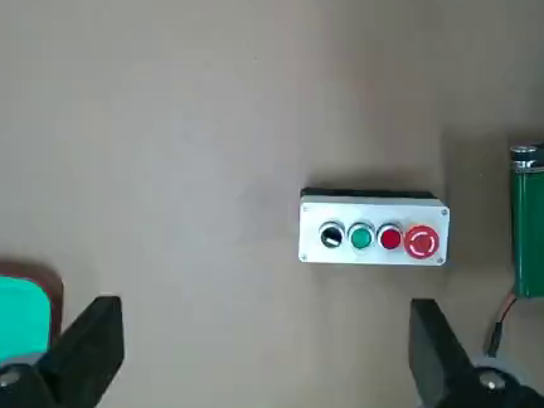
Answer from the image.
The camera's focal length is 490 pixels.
Relative to my fingertips, how far to the side is the green button at (362, 236)?
Answer: 0.076 m to the right
Does the red button at (421, 238) lie left or right of the jaws?
Answer: right
How far ahead of the fingertips is the green button at (362, 236), measured along the gripper's pointing direction?
Answer: ~0.384 m
tcp to the red button at (421, 238) along the approach axis, how far
Answer: ~0.376 m
